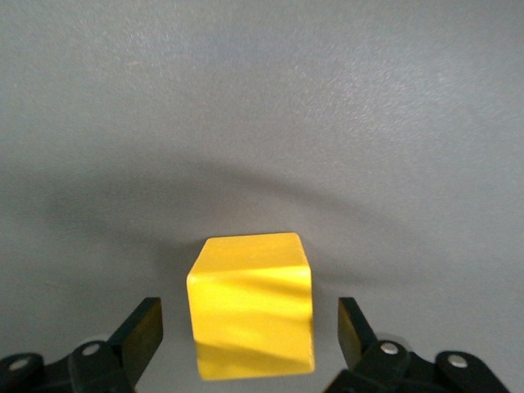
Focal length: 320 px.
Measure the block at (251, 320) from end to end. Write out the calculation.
Physical size ≈ 6.5 cm
Opposite edges: (245, 236), (255, 376)
Size in pixels = √((255 - 245)² + (376 - 236)²) = 140 px
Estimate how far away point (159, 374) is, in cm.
18.5
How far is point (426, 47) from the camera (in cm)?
16.2
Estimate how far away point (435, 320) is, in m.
0.185
